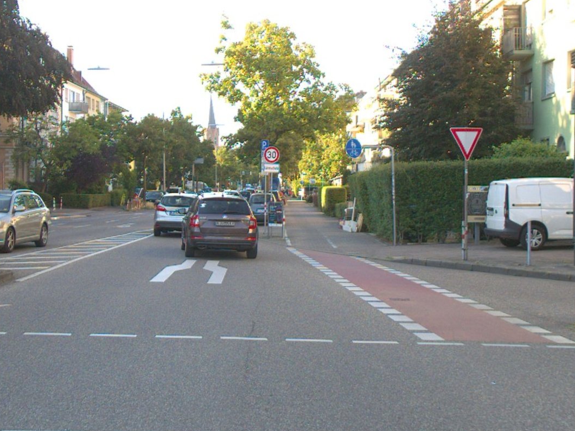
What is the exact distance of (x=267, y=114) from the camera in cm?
4552

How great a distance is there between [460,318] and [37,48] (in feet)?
114

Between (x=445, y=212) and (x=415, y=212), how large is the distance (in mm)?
895

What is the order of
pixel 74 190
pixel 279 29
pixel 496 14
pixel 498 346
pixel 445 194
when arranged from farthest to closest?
pixel 74 190
pixel 279 29
pixel 496 14
pixel 445 194
pixel 498 346

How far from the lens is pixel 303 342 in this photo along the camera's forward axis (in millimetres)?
9437

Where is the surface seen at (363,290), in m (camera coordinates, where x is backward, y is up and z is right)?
(-14.83, -1.19, 1.26)

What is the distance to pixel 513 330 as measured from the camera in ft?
35.3

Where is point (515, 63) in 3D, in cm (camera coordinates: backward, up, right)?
(-4038, 659, 1032)

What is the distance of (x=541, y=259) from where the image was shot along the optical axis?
22342 millimetres

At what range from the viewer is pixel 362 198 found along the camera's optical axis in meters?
35.1

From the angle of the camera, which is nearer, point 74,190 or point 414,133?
point 414,133

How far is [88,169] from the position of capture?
68.3 m

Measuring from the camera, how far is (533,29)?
37.6 metres

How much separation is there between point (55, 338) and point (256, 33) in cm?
3667

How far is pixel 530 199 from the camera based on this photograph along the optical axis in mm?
23495

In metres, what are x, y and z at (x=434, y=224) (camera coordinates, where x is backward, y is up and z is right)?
(-27.39, -0.27, 4.51)

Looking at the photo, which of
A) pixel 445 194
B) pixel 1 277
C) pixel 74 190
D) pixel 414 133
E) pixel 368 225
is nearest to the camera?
pixel 1 277

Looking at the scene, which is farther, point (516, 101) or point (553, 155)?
point (516, 101)

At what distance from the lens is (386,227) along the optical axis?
95.6ft

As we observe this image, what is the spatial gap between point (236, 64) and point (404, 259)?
27082 mm

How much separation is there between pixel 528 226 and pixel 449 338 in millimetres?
10014

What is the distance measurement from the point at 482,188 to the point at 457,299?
12.6 meters

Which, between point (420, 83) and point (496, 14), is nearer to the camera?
point (420, 83)
